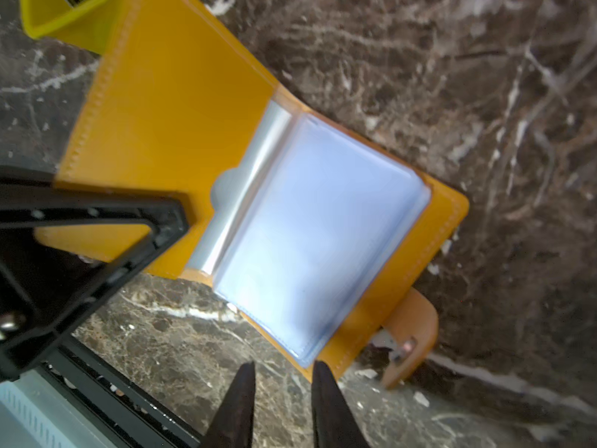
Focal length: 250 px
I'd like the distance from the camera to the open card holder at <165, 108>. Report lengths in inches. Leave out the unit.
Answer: 3.8
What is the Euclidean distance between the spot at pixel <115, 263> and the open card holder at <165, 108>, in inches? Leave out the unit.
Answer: 2.4
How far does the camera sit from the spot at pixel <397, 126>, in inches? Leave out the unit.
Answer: 4.5
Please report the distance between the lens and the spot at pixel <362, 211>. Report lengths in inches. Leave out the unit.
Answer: 4.4
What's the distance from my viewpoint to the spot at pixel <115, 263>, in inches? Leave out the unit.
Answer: 3.9
